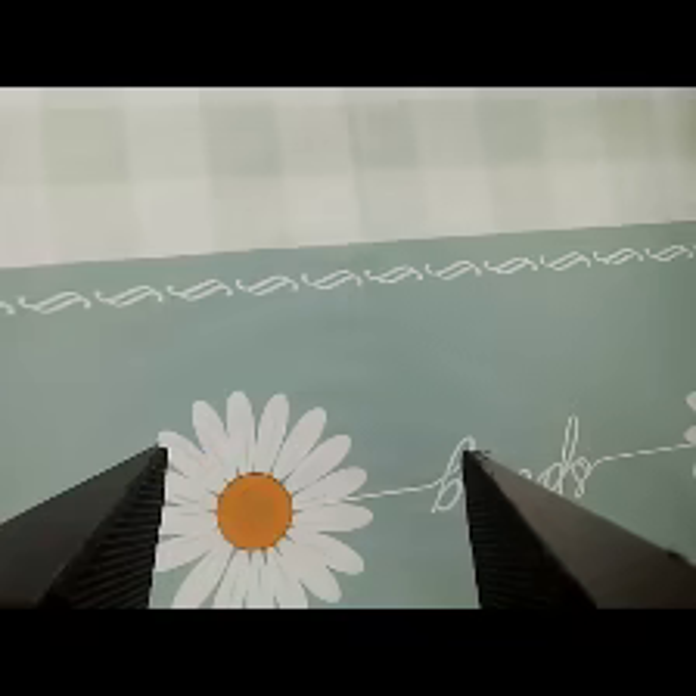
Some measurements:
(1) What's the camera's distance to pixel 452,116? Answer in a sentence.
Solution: I'd estimate 16.4 in.
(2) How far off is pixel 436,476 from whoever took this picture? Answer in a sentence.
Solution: I'd say 15.4 in.
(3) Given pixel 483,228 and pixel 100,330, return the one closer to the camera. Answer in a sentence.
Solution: I'd say pixel 100,330.
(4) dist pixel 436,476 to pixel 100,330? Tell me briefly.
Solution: About 7.3 in.
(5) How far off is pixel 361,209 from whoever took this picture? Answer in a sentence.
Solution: I'd estimate 15.7 in.
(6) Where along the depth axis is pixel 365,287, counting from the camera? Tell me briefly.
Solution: Close to 15.5 in.
